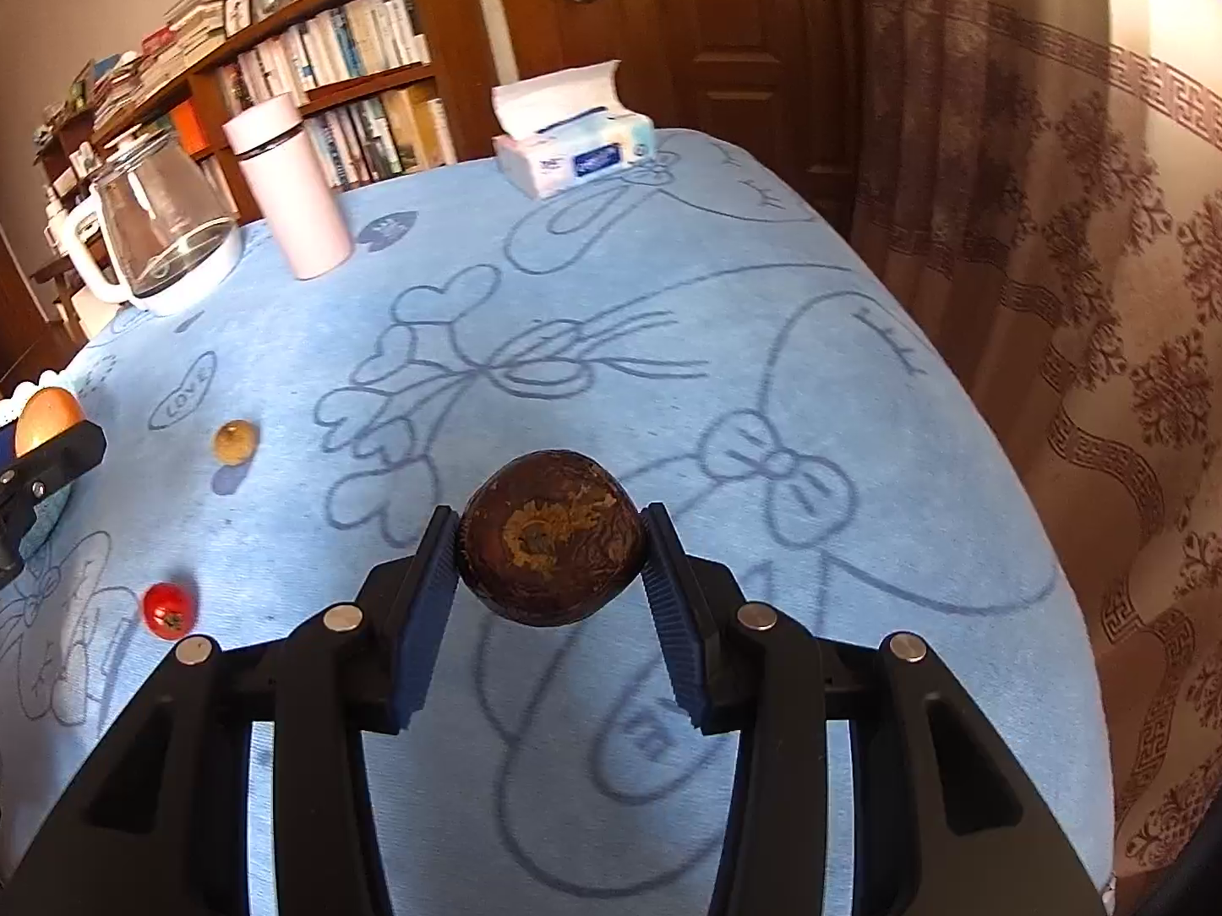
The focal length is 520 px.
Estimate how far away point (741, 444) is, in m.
0.211
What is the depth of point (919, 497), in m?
0.167
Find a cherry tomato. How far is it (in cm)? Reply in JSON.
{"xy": [169, 608], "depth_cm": 17.2}
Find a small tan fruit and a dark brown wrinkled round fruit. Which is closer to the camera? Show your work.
Small tan fruit: at (236, 442), depth ≈ 25.3 cm
Dark brown wrinkled round fruit: at (552, 551), depth ≈ 10.2 cm
Comparison: 10.2 < 25.3
Closer: dark brown wrinkled round fruit
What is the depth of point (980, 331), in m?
0.631
